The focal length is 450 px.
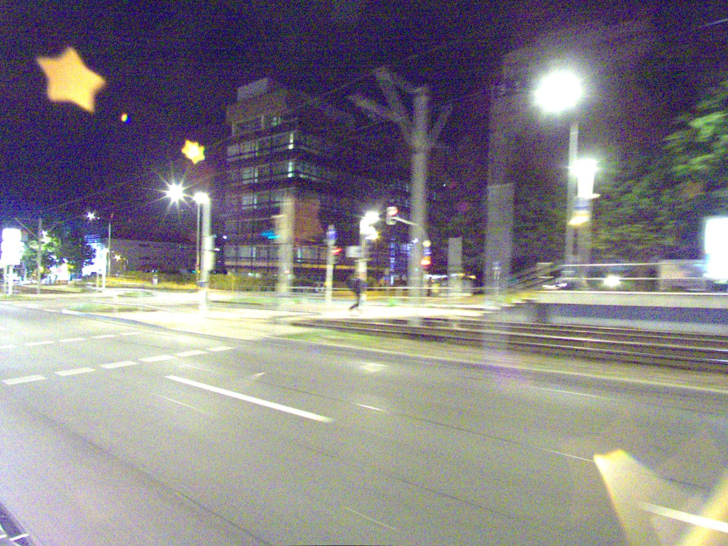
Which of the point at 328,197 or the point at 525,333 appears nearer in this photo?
the point at 525,333

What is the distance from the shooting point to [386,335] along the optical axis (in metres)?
11.6

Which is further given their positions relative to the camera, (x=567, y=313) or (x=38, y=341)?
(x=567, y=313)

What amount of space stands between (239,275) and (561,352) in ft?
216

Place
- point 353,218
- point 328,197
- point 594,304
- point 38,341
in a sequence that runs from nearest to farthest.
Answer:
point 38,341 → point 594,304 → point 328,197 → point 353,218

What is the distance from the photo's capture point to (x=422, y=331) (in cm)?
1278

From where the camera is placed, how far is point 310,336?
1026cm

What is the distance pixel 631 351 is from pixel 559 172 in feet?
95.0

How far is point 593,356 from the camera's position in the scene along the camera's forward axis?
868 cm

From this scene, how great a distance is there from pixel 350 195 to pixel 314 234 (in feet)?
33.4

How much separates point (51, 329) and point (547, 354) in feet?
42.3

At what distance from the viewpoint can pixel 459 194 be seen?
39.5 metres

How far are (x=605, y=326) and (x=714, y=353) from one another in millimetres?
5629

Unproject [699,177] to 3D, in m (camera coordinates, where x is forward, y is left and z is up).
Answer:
(24.93, -17.71, 4.94)

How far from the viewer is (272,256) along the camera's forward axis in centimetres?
6419

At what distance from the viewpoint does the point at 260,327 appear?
1236 cm

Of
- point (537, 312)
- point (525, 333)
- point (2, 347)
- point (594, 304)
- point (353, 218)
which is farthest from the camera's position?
point (353, 218)

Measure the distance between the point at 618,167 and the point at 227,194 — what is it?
184ft

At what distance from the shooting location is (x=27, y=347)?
9.28m

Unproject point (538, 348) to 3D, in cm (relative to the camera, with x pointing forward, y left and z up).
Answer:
(916, -343, -146)

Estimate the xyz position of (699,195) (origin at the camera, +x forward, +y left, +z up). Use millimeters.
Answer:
(29114, -20658, 4631)

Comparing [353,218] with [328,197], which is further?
[353,218]

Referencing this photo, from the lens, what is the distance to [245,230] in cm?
6875
